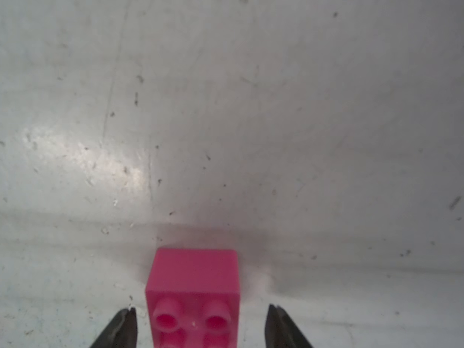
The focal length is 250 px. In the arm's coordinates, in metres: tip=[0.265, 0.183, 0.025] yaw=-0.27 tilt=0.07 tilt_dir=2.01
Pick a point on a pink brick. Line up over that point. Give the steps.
Pink brick: at (193, 306)
Spot straight below the gripper: (202, 323)
Gap right in the picture: about -0.003 m
Gap up in the picture: about 0.017 m
Picture right, in the arm's axes = (cos(yaw), sin(yaw)) = (cos(-0.27), sin(-0.27)) = (0.964, -0.267)
Picture up, in the arm's axes = (-sin(yaw), cos(yaw)) = (0.267, 0.964)
Move = gap right * picture right + gap up * picture up = -0.003 * (0.964, -0.267) + 0.017 * (0.267, 0.964) = (0.002, 0.017) m
New position = tip + move = (0.265, 0.183) + (0.002, 0.017) = (0.267, 0.200) m
Distance to move = sqrt(0.002^2 + 0.017^2) = 0.017 m
Already lined up (within 0.02 m)? 0.017 < 0.02, so yes
